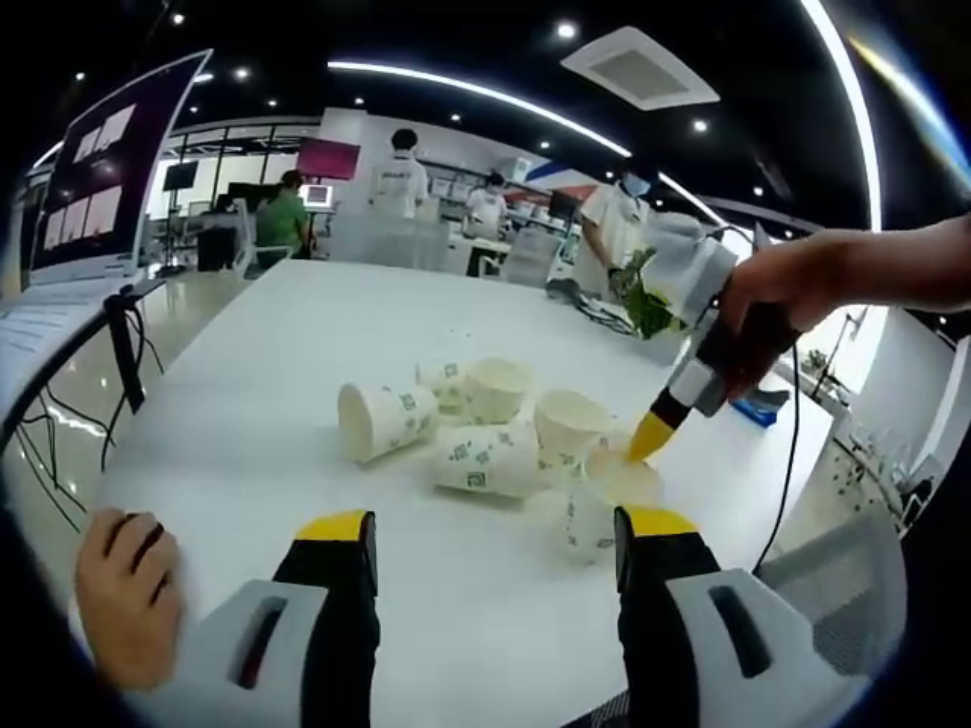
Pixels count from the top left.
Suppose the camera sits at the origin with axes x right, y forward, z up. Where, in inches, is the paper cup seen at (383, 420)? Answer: -3.9, 10.6, -1.9
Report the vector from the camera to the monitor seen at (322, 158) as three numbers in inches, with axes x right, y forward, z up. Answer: -51.5, 71.4, 62.1
